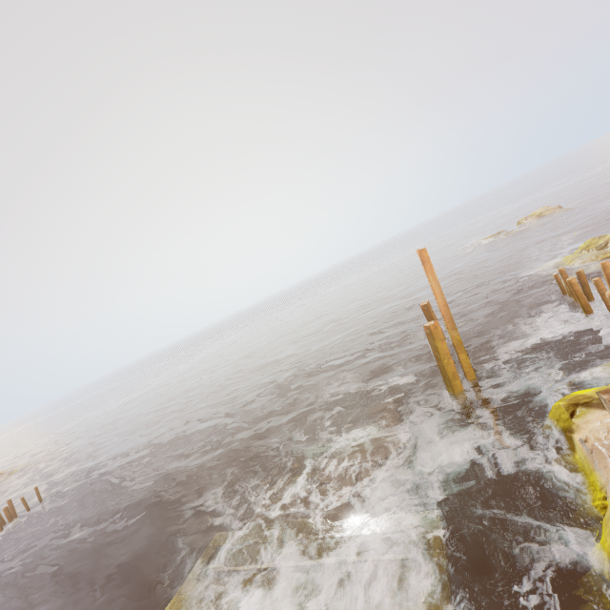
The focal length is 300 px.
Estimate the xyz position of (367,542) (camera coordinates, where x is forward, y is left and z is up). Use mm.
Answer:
(7082, -1450, -5522)

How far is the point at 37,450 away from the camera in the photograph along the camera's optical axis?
52.9m

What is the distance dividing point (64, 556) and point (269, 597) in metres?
14.0

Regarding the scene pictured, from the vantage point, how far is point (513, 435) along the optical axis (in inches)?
359

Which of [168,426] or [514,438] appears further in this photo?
[168,426]

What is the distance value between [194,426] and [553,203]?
62795mm

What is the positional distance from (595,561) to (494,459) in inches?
151

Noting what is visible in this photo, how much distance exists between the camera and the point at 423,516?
7043 millimetres

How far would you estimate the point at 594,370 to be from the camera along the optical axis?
8602mm

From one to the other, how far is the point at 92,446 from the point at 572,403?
1716 inches

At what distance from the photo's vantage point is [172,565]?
10484 millimetres

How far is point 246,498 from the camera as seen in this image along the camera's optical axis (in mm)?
12156

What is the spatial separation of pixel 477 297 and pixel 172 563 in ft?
76.0

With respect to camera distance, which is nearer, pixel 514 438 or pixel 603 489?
pixel 603 489

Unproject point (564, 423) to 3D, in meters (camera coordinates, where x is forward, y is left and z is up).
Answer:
(7.09, -6.04, -2.76)

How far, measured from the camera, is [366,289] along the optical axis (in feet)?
184

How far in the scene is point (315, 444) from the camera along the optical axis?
42.9 ft

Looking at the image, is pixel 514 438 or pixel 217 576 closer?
pixel 217 576

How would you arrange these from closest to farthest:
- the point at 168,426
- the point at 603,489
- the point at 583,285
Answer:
the point at 603,489, the point at 583,285, the point at 168,426

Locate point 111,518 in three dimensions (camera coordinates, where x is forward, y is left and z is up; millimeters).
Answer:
(15859, 10086, -11126)

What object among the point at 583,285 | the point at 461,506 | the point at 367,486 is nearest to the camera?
the point at 461,506

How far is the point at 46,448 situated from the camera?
50.3 meters

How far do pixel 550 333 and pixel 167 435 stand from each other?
1075 inches
